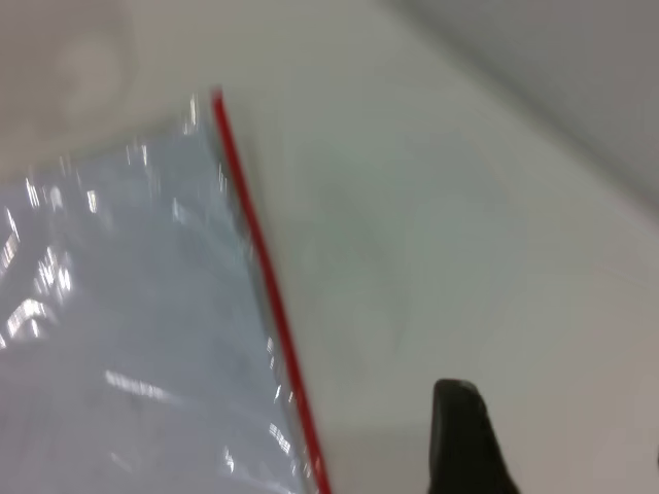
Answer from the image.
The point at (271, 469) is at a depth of 17.8 in.
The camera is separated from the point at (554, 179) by 20.6 in.
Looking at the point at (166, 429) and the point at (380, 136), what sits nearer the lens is the point at (166, 429).
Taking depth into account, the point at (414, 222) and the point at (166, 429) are 9.7 in apart.
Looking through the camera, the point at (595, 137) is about 20.8 in away.
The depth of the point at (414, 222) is 19.9 in.
